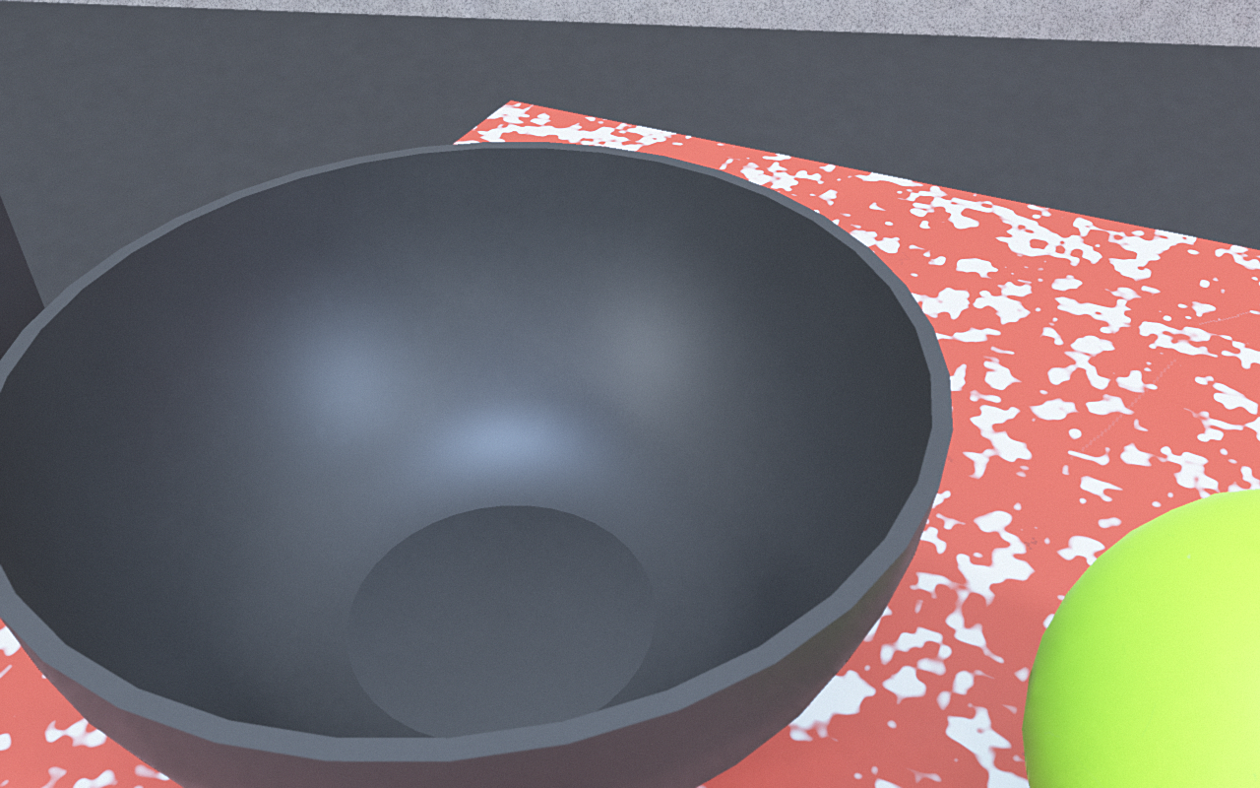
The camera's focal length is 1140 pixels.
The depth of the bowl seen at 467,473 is 25.0 cm.
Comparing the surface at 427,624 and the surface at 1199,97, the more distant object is the surface at 1199,97.
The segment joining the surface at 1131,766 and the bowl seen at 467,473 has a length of 14.9 cm.
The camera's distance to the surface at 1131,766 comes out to 14.0 cm.
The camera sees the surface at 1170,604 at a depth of 14.6 cm.
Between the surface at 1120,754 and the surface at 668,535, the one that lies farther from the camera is the surface at 668,535.
